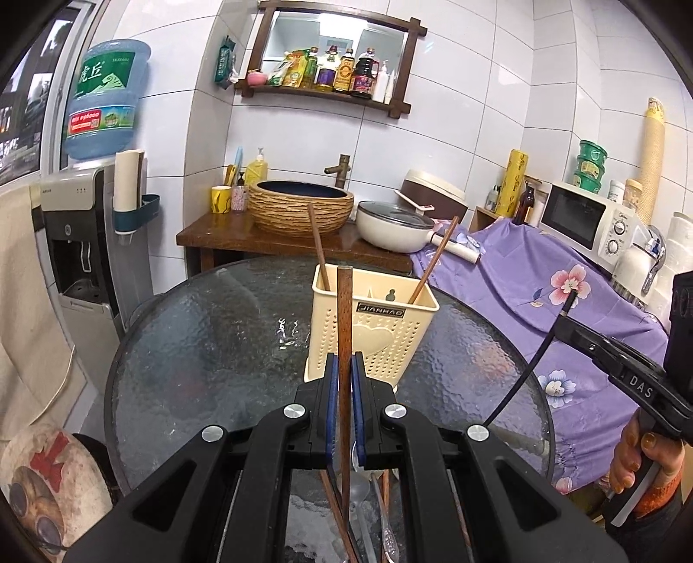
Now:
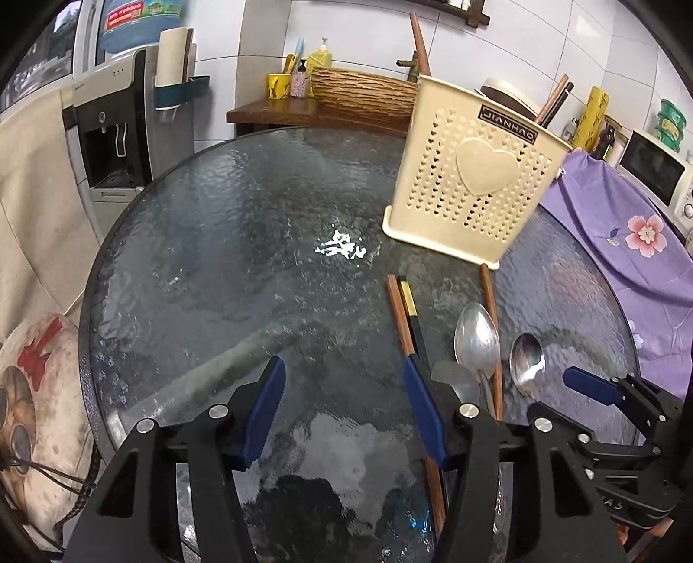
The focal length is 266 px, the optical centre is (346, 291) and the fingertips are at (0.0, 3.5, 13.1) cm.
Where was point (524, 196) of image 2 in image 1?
[402, 349]
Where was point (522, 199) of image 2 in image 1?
[401, 351]
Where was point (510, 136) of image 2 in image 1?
[383, 317]
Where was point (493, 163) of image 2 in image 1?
[372, 337]
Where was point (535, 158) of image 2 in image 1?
[405, 325]
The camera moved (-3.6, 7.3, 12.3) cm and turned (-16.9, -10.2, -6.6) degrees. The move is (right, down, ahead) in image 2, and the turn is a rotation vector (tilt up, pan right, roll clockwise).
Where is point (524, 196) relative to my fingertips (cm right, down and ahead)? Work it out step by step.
Match in image 1: (402, 349)
Lens distortion: too large to triangulate
Depth ≈ 18.5 cm
Right of the camera ≈ 15.7 cm
Down from the camera ≈ -8.4 cm
Offset = (right, down, depth) - fingertips = (15.7, -8.4, 18.5) - (0.0, 3.5, 13.1) = (15.7, -11.9, 5.4) cm
Between the fingers? no
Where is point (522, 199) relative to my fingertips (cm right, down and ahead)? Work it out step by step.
Match in image 1: (401, 351)
Lens distortion: too large to triangulate
Depth ≈ 18.8 cm
Right of the camera ≈ 15.7 cm
Down from the camera ≈ -8.2 cm
Offset = (right, down, depth) - fingertips = (15.7, -8.2, 18.8) - (0.0, 3.5, 13.1) = (15.7, -11.7, 5.7) cm
Between the fingers? no
